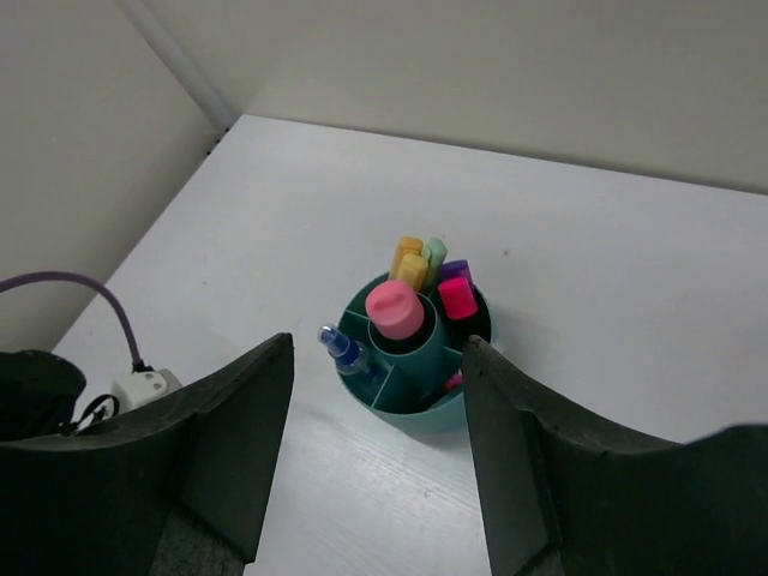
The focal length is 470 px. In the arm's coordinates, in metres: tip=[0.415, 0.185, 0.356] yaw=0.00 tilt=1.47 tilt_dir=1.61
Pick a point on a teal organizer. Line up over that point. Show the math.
Teal organizer: at (417, 372)
Spot straight below the gripper: (504, 508)
Offset right in the image ≈ -0.054 m
Offset up in the image ≈ 0.099 m
Image right, in the arm's axes = (cos(yaw), sin(yaw)) = (cos(0.00), sin(0.00)) = (1.000, 0.000)
Image up, in the arm's axes = (-sin(yaw), cos(yaw)) = (0.000, 1.000)
Move = offset right * image right + offset up * image up = -0.054 * (1.000, 0.000) + 0.099 * (0.000, 1.000) = (-0.054, 0.099) m
Goal = tip + move = (0.415, 0.185) + (-0.054, 0.099) = (0.361, 0.284) m
Distance to move = sqrt((-0.054)^2 + 0.099^2) = 0.113 m
Lined up to begin with (within 0.02 m)? 0.113 >= 0.02, so no
